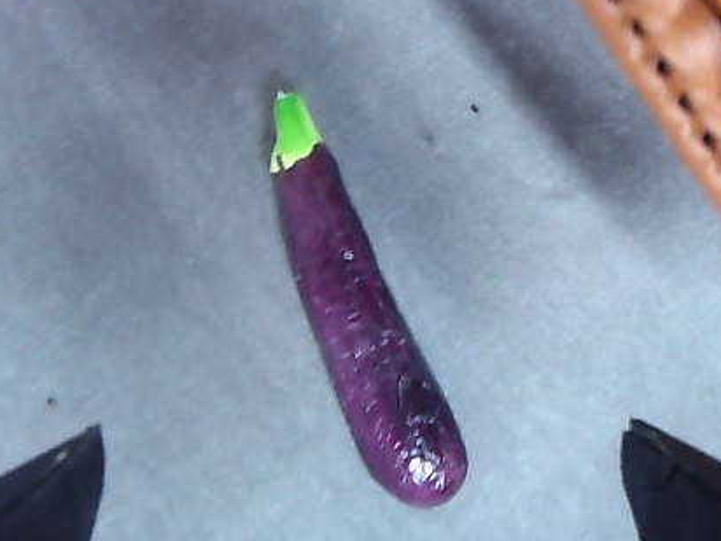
Input: gap between jaw tips and the purple eggplant (cm)? Roughly is fine. Don't use digits.
Output: Seventeen centimetres.
